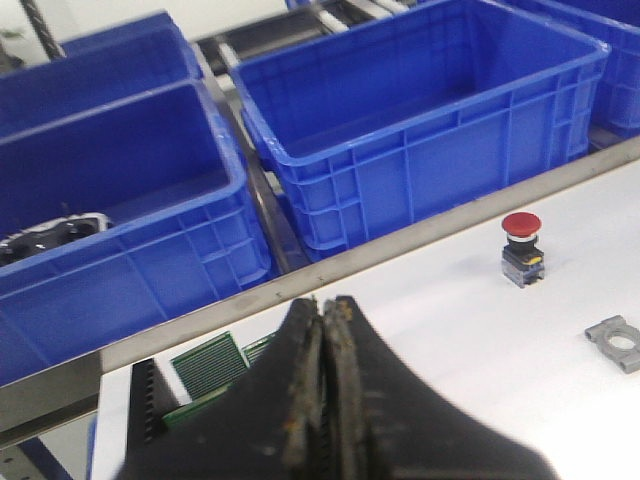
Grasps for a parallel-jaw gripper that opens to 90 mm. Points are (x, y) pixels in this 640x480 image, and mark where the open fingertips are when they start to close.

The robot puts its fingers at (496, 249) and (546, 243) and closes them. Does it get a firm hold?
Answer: Yes

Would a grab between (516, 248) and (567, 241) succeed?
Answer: No

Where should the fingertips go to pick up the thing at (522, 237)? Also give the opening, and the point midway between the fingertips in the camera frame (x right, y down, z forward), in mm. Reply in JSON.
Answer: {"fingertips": [[491, 245], [552, 246]], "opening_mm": 59, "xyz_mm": [214, 28, 528]}

